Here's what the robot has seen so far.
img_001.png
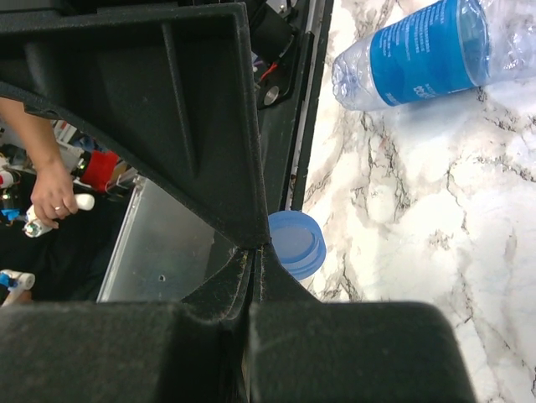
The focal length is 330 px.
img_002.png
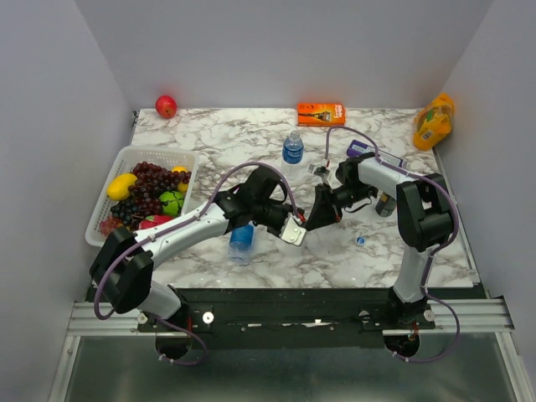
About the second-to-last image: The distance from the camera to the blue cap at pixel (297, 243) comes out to 14.6 centimetres.
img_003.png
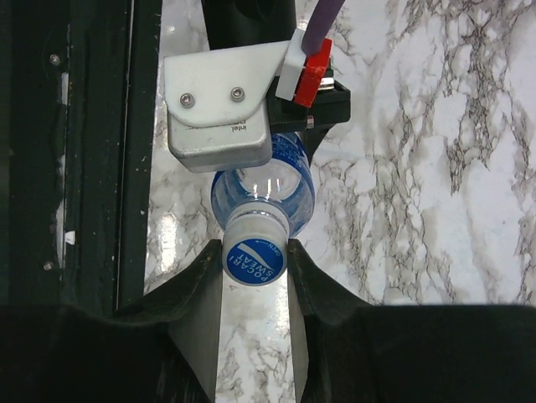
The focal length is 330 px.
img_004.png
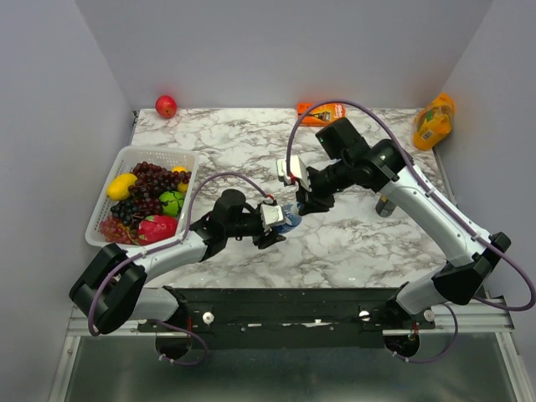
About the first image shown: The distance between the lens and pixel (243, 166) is 10.9 centimetres.
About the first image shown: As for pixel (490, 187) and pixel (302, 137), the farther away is pixel (302, 137).
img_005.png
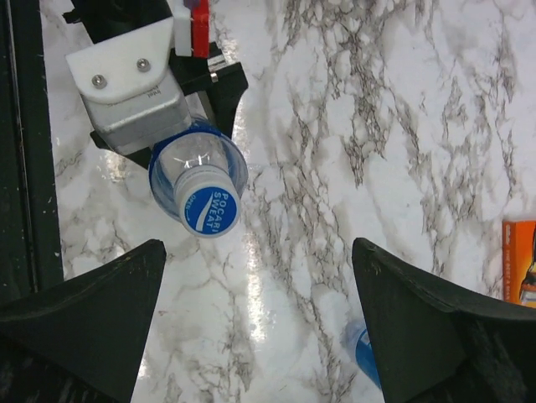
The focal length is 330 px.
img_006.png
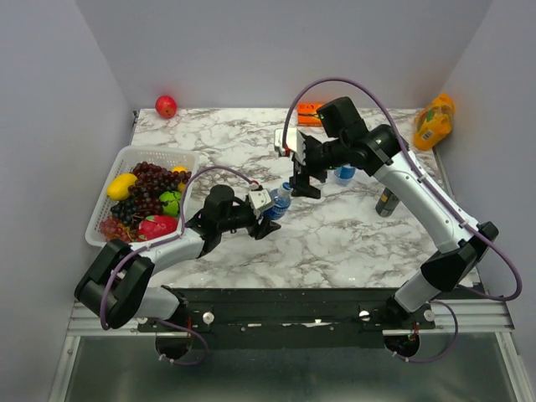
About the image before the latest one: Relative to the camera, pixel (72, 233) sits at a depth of 38.7 centimetres.
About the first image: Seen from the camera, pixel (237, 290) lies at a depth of 8.7 centimetres.
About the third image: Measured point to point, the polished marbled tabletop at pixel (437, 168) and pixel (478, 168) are 5.6 centimetres apart.
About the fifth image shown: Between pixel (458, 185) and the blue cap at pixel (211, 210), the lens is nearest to the blue cap at pixel (211, 210).
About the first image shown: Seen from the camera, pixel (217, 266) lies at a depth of 42.4 centimetres.
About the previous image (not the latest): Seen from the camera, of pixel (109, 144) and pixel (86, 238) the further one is pixel (86, 238).
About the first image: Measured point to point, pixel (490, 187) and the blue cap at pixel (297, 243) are 15.3 centimetres apart.
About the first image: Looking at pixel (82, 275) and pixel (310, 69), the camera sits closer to pixel (310, 69).
